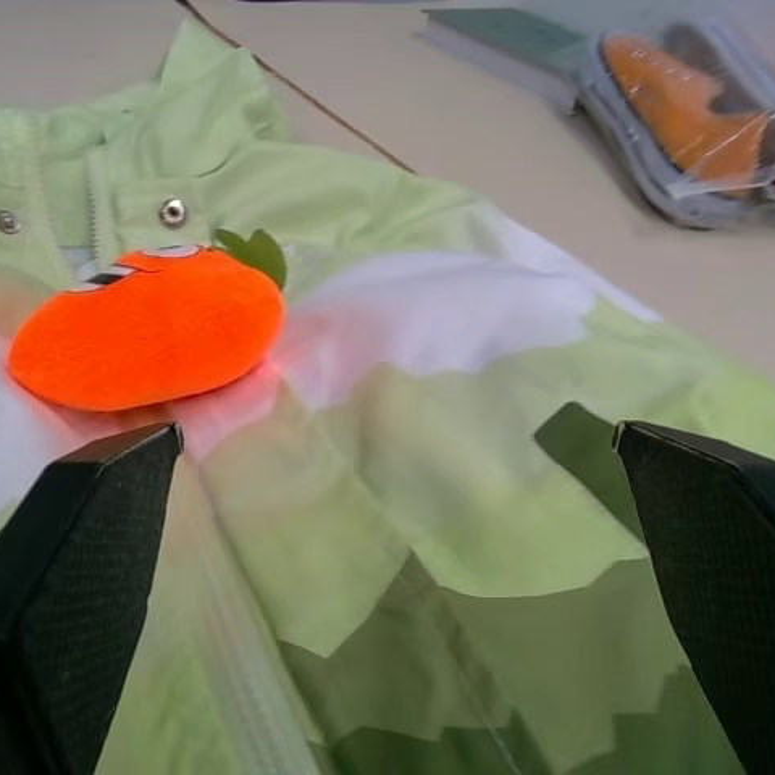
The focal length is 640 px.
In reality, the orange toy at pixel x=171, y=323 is 7.6 cm wide.
